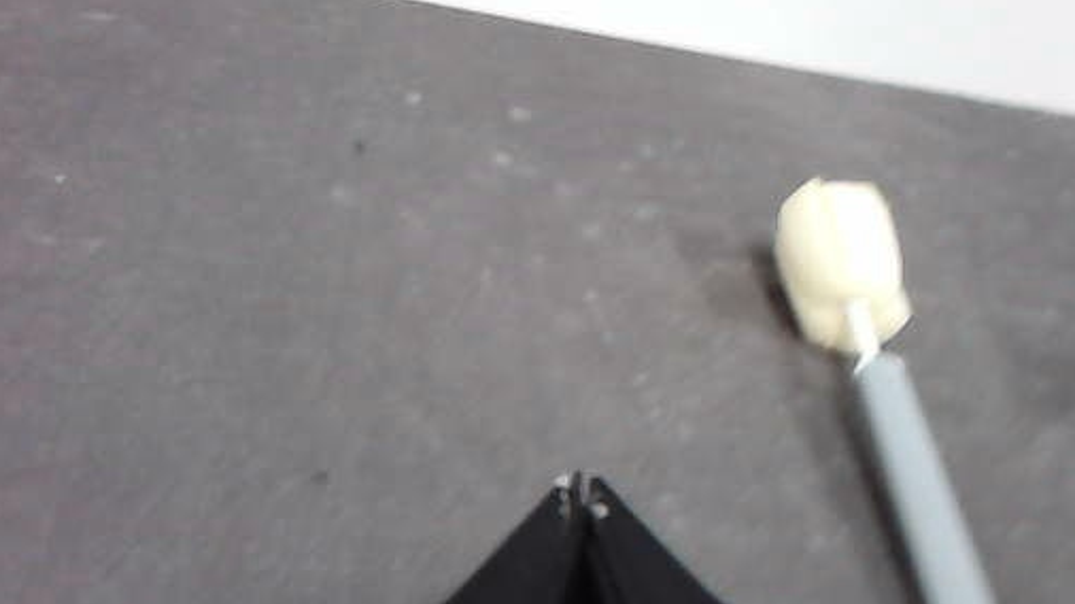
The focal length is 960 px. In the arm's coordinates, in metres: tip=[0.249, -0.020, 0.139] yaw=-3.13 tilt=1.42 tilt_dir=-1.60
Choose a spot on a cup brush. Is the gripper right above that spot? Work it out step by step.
Cup brush: at (884, 392)
Spot straight below the gripper: below the image
Gap right in the image ~ 0.141 m
Gap up in the image ~ 0.208 m
Image right, in the arm's axes = (cos(yaw), sin(yaw)) = (cos(-3.13), sin(-3.13)) = (-1.000, -0.012)
Image up, in the arm's axes = (-sin(yaw), cos(yaw)) = (0.012, -1.000)
Move = gap right * image right + gap up * image up = 0.141 * (-1.000, -0.012) + 0.208 * (0.012, -1.000) = (-0.139, -0.210) m
New position = tip + move = (0.249, -0.020) + (-0.139, -0.210) = (0.110, -0.230) m
Distance to move = sqrt((-0.139)**2 + (-0.210)**2) = 0.252 m
Lined up (within 0.02 m)? 0.252 >= 0.02, so no
